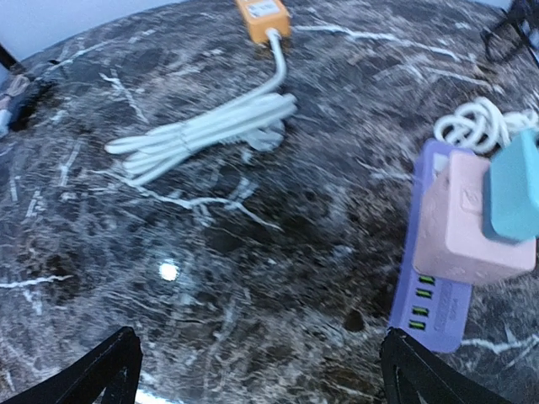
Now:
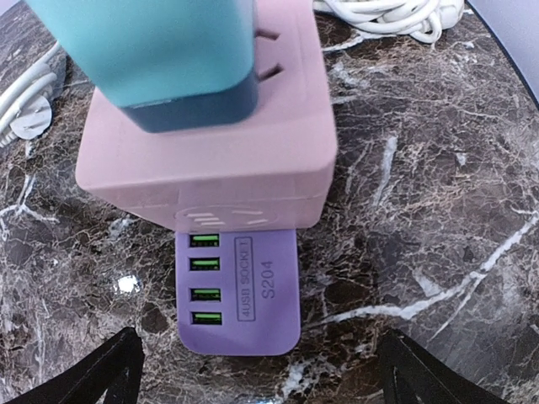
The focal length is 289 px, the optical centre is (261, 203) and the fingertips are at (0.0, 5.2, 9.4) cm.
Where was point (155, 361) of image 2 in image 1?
[344, 351]
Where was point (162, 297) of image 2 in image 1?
[365, 308]
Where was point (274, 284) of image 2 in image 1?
[456, 313]
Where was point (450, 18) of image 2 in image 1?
out of view
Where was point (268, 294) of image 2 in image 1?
[452, 317]
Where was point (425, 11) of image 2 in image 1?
out of view
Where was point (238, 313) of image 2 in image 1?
[435, 325]
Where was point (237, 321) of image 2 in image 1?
[433, 330]
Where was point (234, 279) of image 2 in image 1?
[437, 306]
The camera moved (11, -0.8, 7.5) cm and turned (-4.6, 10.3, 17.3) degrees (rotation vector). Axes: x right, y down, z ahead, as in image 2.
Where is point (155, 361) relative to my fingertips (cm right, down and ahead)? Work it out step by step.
Same point in image 1: (344, 351)
Lens distortion: too large to triangulate
Depth ≈ 13.1 cm
Right of the camera ≈ -5.6 cm
Down from the camera ≈ 8.4 cm
Offset = (right, down, depth) − fingertips = (-5.6, 8.4, 13.1) − (0.0, 5.2, 9.4) = (-5.6, 3.2, 3.7) cm
Would closing now pinch that exact spot? no
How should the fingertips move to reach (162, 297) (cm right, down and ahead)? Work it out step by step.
Same point in image 1: (365, 308)
Lens distortion: too large to triangulate
Depth ≈ 13.9 cm
Right of the camera ≈ -5.1 cm
Down from the camera ≈ 4.9 cm
Offset = (right, down, depth) − fingertips = (-5.1, 4.9, 13.9) − (0.0, 5.2, 9.4) = (-5.1, -0.3, 4.5) cm
Would closing now pinch that exact spot? no
